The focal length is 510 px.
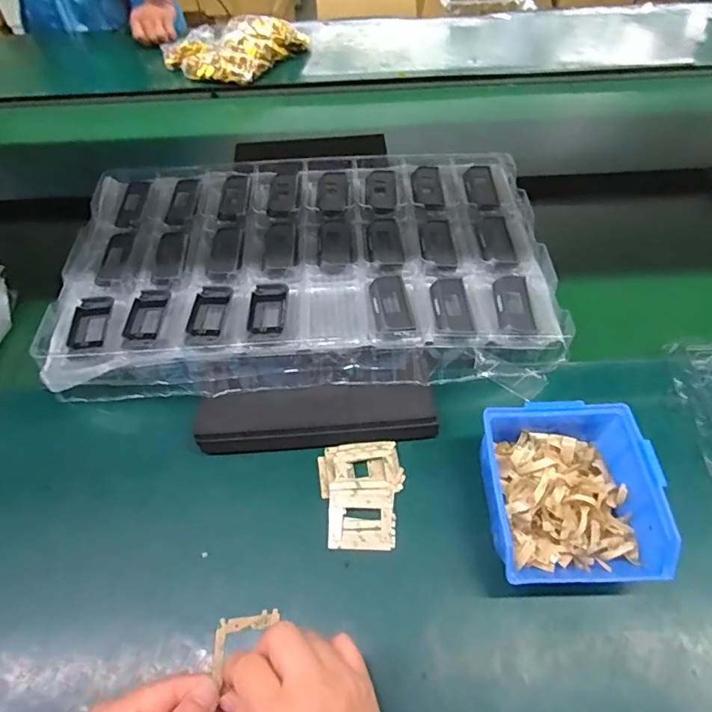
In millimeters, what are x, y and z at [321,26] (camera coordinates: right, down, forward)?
(-74, -702, 1096)

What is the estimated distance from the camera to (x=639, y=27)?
118.3 cm

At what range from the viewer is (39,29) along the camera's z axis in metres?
1.214

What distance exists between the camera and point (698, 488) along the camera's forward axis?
0.447 m

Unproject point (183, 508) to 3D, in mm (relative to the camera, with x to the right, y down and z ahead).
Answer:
(-150, 132, 447)

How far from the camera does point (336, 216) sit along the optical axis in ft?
1.912

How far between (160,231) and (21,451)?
0.272 meters

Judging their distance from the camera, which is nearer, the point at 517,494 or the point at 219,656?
the point at 219,656

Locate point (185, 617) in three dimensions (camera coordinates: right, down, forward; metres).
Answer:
(-0.133, 0.204, 0.402)

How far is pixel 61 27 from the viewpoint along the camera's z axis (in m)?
1.178

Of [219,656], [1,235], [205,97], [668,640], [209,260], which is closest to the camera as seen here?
[219,656]

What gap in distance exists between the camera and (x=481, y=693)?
36.7 cm

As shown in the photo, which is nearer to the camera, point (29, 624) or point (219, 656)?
point (219, 656)

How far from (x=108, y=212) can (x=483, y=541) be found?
21.97 inches

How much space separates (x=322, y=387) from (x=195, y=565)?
18.7 cm

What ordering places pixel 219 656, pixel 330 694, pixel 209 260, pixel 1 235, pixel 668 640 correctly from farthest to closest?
pixel 1 235 → pixel 209 260 → pixel 668 640 → pixel 219 656 → pixel 330 694

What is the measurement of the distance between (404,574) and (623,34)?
1.318 m

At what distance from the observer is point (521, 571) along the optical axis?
0.384 meters

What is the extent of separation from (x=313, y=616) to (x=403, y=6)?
181.3 cm

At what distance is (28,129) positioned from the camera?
90.4 centimetres

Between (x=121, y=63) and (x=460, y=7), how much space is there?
95.9 centimetres

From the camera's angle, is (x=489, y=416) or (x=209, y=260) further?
(x=209, y=260)

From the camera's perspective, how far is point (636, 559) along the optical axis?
0.399 metres
